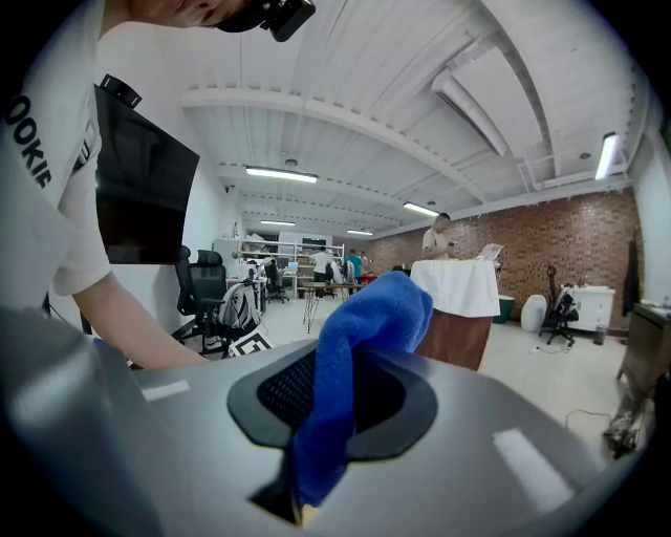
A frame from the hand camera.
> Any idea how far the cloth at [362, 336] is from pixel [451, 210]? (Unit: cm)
518.6 centimetres
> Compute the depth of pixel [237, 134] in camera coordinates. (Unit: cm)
176.3 centimetres
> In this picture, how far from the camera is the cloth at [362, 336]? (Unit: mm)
83 millimetres
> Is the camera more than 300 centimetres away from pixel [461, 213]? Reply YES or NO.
YES
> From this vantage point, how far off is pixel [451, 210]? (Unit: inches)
150.3 inches
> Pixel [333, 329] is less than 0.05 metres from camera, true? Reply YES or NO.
NO
